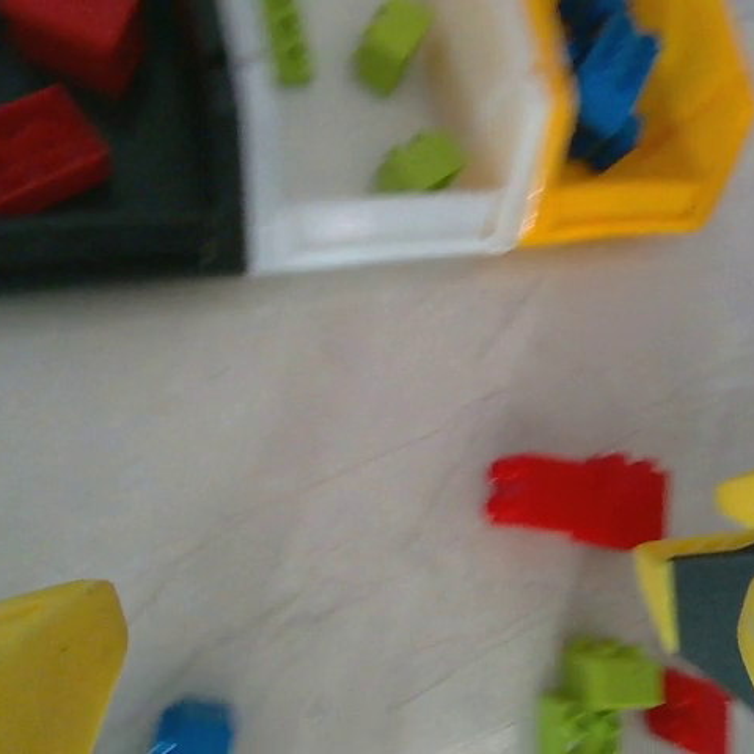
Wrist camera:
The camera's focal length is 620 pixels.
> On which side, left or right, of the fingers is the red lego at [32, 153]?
To reach the red lego at [32, 153], the hand has to go left.
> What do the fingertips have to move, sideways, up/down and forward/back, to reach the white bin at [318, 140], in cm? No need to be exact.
To bring the fingertips to the white bin at [318, 140], the gripper must move 5 cm left, 5 cm up and 25 cm forward.
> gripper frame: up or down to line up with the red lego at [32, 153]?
For pointing at the red lego at [32, 153], the required vertical shift in the gripper's frame is up.
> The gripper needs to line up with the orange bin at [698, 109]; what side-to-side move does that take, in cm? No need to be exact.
To be in line with the orange bin at [698, 109], the fingertips should slide 14 cm right.
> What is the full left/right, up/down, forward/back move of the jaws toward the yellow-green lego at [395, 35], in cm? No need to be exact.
In gripper coordinates, the offset from the fingertips to the yellow-green lego at [395, 35] is 1 cm left, 9 cm up and 26 cm forward.
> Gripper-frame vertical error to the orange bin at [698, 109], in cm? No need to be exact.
In the tool frame, the orange bin at [698, 109]'s up/down displacement from the approach line is 6 cm up.
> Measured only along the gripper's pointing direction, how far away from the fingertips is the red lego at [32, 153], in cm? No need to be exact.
For the fingertips to be even with the red lego at [32, 153], the arm must advance 17 cm.
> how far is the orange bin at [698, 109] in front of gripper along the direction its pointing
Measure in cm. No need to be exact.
Along the tool axis, the orange bin at [698, 109] sits beyond the tool tip by 28 cm.
